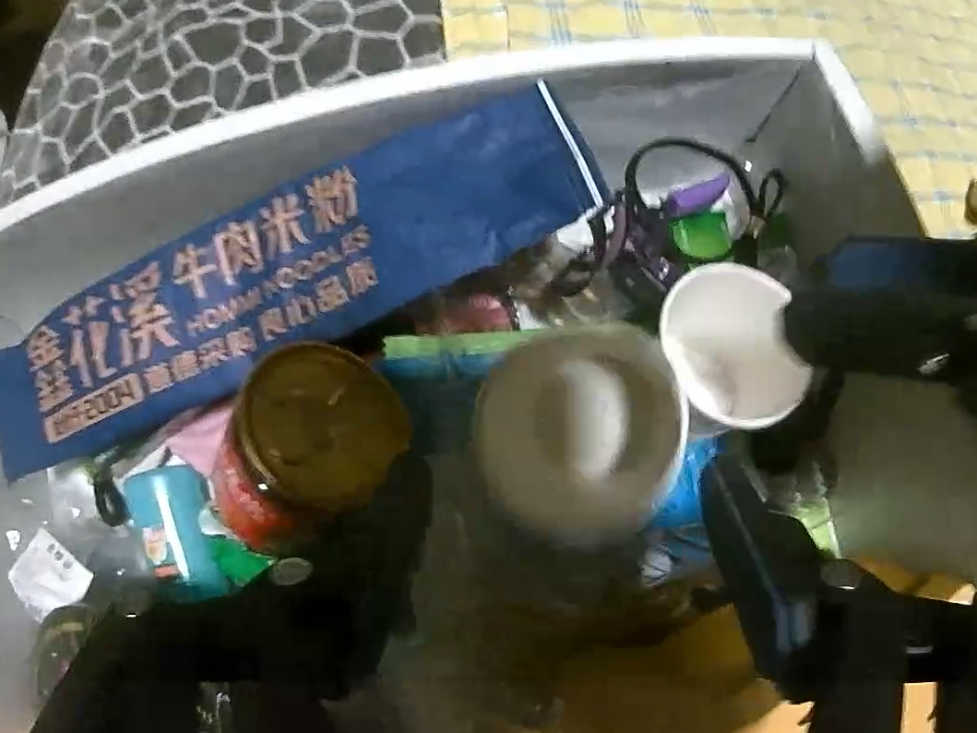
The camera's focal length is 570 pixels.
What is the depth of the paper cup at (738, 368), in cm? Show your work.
True size ~ 5.1 cm
Edges: (711, 264), (754, 429)
Size in pixels = sqrt((754 - 711)**2 + (429 - 264)**2) = 171 px
Distance from the camera = focal length * true size / size in pixels = 570 * 5.1 / 171 = 17.0 cm
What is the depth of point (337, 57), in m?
0.270
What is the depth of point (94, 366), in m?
0.147
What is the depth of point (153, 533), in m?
0.167
